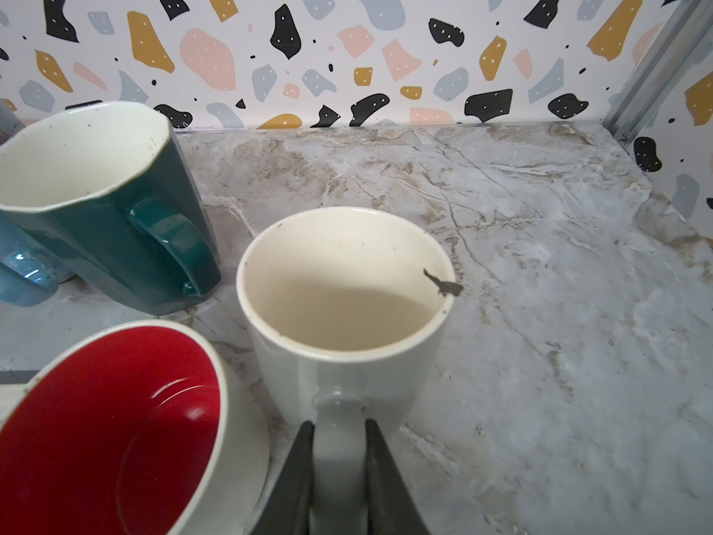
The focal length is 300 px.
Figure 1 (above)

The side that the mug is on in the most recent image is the left.
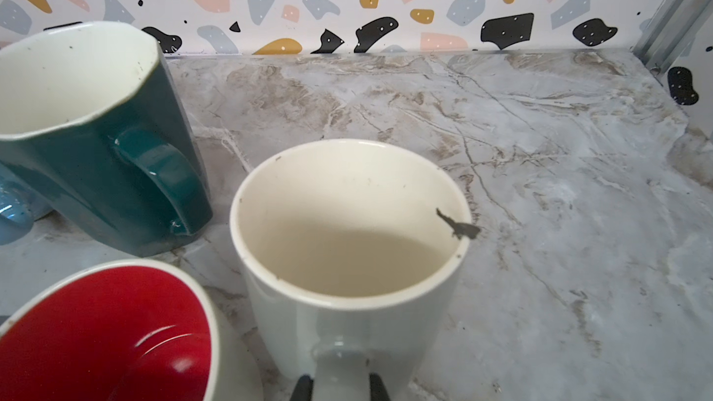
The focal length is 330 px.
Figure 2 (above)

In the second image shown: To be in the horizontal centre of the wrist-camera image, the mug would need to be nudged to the right.
